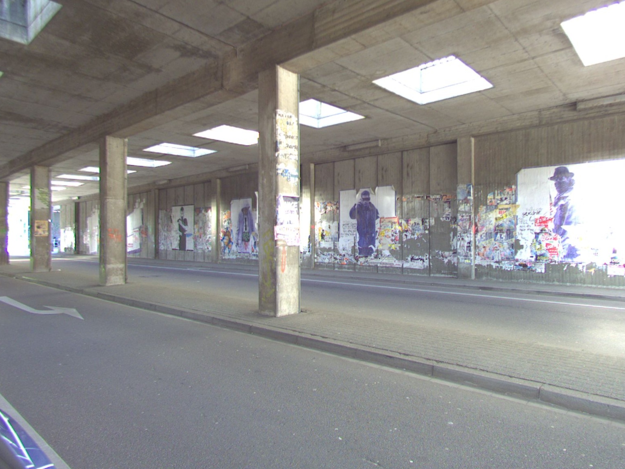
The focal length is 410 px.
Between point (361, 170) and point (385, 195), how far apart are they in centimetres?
152

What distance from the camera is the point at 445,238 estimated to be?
13451 mm

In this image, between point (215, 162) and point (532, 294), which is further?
point (215, 162)

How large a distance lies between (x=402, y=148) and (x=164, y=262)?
17055 mm

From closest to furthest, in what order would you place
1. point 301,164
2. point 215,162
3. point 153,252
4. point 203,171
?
point 301,164, point 215,162, point 203,171, point 153,252

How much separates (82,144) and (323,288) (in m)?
8.49

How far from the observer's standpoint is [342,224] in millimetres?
16558

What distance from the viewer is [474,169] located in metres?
12.7

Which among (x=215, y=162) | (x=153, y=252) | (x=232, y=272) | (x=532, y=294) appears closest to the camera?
(x=532, y=294)

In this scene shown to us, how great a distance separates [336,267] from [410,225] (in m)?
3.83

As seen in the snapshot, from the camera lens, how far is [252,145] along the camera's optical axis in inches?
612

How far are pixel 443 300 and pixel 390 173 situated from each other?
6947 mm

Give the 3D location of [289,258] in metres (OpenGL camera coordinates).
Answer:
(-0.37, -0.38, -6.79)

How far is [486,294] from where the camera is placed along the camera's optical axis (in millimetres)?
10231

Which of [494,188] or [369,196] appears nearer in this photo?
[494,188]

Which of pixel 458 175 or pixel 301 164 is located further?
pixel 458 175

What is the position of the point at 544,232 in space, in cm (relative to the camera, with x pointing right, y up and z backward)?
(666, 5, -1131)

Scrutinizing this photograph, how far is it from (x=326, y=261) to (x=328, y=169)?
3787 mm

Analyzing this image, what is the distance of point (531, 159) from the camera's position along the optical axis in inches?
454

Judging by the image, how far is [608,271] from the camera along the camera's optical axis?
33.6ft

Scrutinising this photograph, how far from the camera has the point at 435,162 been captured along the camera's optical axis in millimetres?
13735

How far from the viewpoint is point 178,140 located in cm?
1470

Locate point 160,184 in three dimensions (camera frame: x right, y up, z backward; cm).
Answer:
(-973, 311, -2652)
